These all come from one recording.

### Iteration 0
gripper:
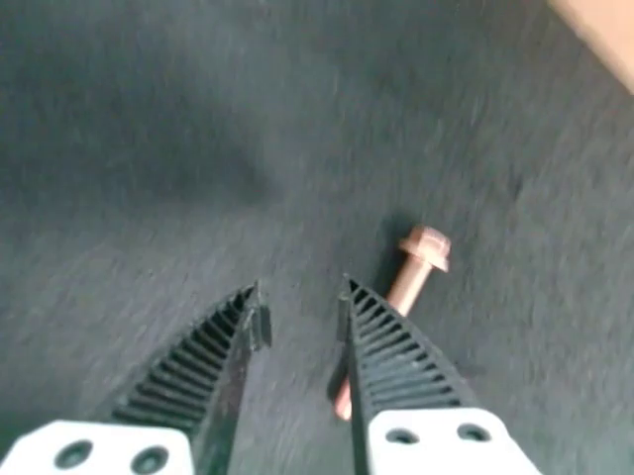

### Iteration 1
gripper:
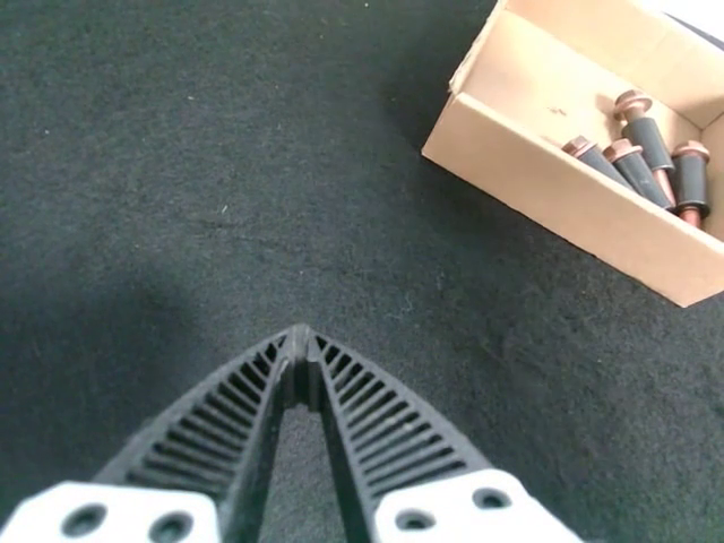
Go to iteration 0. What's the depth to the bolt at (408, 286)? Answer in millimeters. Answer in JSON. {"estimate_mm": 167}
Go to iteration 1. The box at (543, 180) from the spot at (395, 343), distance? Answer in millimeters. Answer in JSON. {"estimate_mm": 115}
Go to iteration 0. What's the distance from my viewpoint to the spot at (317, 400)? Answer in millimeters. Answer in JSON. {"estimate_mm": 164}
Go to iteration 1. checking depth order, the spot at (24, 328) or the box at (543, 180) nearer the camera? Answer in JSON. {"estimate": "spot at (24, 328)"}
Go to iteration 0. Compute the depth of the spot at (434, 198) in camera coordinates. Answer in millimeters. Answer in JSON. {"estimate_mm": 173}
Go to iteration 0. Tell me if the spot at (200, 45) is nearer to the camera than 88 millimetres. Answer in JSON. {"estimate": false}
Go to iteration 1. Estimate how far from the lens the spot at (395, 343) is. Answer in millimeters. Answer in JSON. {"estimate_mm": 241}
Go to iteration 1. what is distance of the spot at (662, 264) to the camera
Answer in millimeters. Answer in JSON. {"estimate_mm": 268}
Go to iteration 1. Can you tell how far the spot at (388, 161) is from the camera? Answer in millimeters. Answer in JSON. {"estimate_mm": 297}
